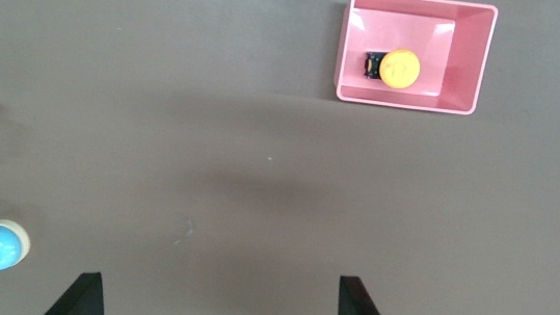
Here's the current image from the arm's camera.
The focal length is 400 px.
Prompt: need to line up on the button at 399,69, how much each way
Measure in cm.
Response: Needs 15.8 centimetres right and 10.2 centimetres up to point at the button at 399,69.

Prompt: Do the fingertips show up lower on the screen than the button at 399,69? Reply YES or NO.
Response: YES.

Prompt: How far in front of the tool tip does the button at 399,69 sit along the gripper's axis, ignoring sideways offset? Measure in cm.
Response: I'd say 24.1 centimetres.

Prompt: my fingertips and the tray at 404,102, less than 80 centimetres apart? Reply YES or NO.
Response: YES.

